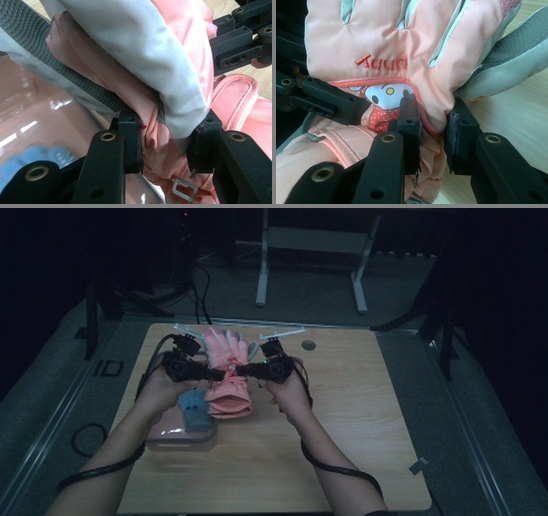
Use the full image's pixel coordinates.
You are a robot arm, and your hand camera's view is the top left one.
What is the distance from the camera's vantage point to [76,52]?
8.1 centimetres

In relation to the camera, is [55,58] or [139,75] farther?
[55,58]

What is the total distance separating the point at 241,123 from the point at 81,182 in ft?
0.265

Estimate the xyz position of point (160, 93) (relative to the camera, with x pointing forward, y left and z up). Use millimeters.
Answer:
(71, -10, 3)

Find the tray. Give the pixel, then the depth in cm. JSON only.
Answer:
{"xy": [28, 105], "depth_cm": 25.3}

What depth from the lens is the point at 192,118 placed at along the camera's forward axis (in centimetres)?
7.5

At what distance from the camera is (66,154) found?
0.243 m

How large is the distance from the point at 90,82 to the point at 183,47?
5.1 cm

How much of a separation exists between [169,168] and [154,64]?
0.056 m

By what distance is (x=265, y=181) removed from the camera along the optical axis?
0.162 ft

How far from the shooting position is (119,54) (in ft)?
0.212

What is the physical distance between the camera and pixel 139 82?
80 millimetres

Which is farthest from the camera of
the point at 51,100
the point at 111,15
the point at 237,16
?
the point at 51,100

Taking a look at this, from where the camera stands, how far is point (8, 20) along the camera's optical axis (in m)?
0.081

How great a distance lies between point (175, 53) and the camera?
62mm

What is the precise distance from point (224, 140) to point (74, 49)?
0.234 ft

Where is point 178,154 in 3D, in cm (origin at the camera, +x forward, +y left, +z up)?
(8.8, -2.1, -2.6)

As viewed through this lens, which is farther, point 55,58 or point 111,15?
point 55,58
